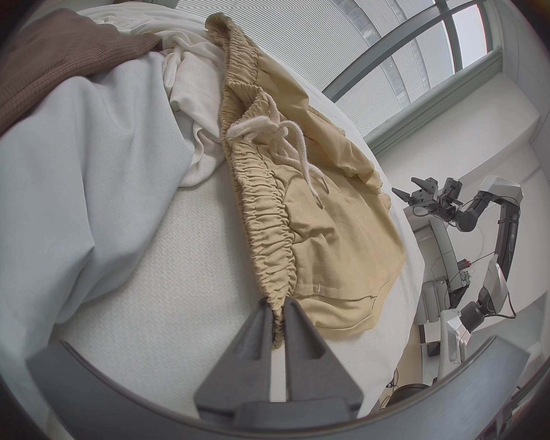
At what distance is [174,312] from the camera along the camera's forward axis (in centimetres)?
6.0

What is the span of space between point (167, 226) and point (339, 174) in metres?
0.25

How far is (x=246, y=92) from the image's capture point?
0.326 ft

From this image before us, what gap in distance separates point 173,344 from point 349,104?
1.77 meters

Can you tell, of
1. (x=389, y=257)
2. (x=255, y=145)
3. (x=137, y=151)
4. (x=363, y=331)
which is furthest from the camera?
(x=389, y=257)

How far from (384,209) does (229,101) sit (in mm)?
358

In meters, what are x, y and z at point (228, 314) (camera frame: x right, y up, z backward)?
(-0.025, -0.051, -0.075)

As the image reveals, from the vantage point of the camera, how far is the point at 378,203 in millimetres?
308

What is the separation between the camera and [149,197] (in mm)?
65

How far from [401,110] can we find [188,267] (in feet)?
7.13

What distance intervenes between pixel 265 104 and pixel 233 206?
0.08m

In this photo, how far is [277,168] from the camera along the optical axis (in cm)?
11.7

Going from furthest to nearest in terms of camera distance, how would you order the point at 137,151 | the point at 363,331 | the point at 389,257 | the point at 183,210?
the point at 389,257, the point at 363,331, the point at 183,210, the point at 137,151

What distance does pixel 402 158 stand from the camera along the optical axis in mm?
1516

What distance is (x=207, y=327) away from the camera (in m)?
0.07

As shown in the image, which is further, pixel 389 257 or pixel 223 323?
pixel 389 257

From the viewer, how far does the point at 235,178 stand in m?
0.10

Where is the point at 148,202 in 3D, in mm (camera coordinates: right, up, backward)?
(-62, 8, -64)

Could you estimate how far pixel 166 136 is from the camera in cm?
7.6

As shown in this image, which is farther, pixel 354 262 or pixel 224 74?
pixel 354 262

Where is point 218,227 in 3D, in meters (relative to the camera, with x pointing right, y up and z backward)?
(-0.035, -0.005, -0.095)

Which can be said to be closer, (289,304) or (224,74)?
(289,304)

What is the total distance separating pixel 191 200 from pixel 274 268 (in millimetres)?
66
